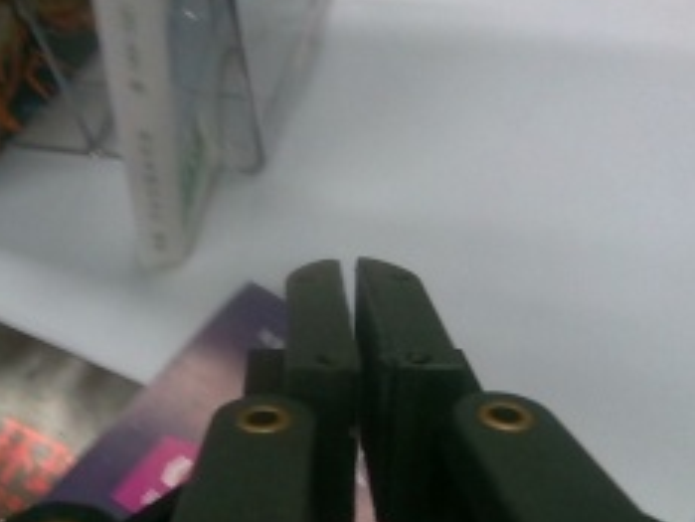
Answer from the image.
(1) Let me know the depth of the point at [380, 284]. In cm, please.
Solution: about 9.7 centimetres
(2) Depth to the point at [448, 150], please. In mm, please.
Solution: about 280 millimetres
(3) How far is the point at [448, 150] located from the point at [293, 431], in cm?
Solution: about 22.7 centimetres
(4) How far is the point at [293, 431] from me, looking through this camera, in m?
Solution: about 0.068 metres
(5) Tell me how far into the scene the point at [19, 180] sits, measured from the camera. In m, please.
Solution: about 0.277 metres
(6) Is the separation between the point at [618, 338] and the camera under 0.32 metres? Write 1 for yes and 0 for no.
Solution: 1
